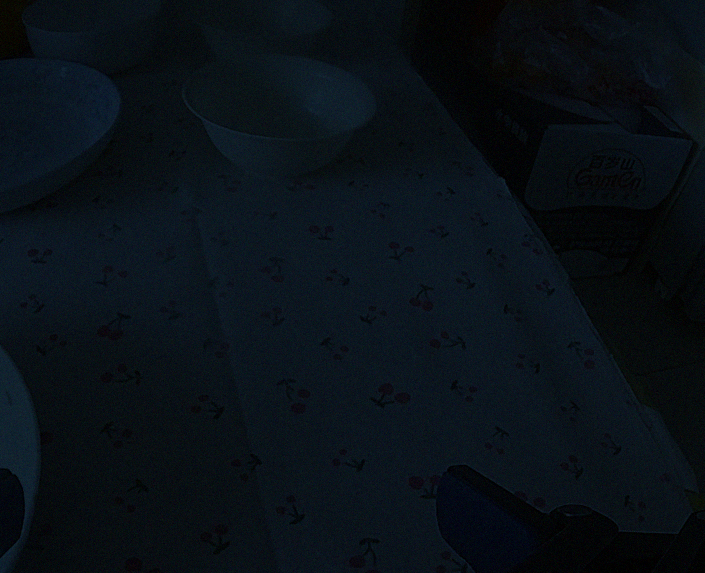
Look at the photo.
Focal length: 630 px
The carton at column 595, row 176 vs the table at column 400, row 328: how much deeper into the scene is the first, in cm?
The gap is 42.7 centimetres.
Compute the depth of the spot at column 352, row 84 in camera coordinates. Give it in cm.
It's about 39.8 centimetres away.
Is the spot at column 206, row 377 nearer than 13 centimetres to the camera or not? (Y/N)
N
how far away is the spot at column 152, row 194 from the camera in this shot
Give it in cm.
About 34.9 centimetres.
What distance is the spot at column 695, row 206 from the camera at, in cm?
I'd estimate 77.3 centimetres.
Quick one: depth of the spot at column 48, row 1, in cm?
The camera is 44.2 centimetres from the spot at column 48, row 1.
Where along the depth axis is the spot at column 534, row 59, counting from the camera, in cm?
Around 69.0 centimetres.
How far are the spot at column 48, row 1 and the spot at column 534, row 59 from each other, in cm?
Approximately 52.2 centimetres.
